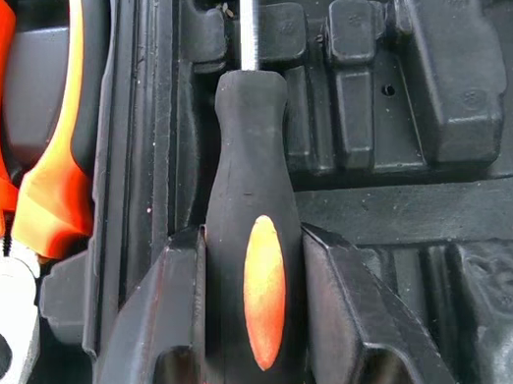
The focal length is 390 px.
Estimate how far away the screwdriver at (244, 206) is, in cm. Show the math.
True size ≈ 1.8 cm
Edges: (209, 206), (295, 206)
Apparent size = 295 - 209 = 86 px
Distance = focal length * true size / apparent size = 390 * 1.8 / 86 = 8.2 cm
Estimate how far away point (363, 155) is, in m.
0.10
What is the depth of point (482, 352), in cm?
8.3
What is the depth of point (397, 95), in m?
0.11
